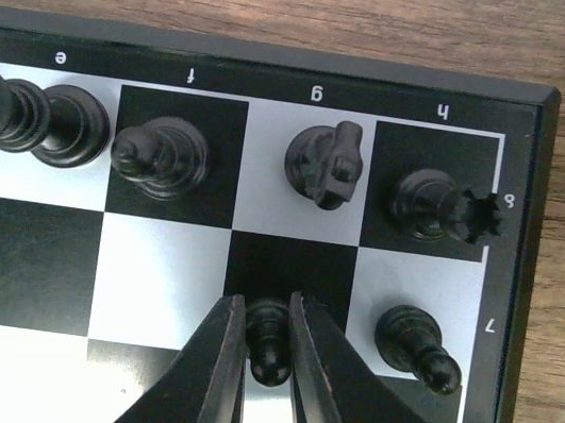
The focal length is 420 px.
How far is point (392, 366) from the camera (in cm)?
10.0
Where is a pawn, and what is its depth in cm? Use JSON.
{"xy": [406, 332], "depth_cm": 9.6}
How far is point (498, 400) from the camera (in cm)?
10.4
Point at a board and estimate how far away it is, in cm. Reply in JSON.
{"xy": [68, 284], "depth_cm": 10.1}
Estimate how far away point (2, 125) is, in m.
0.064
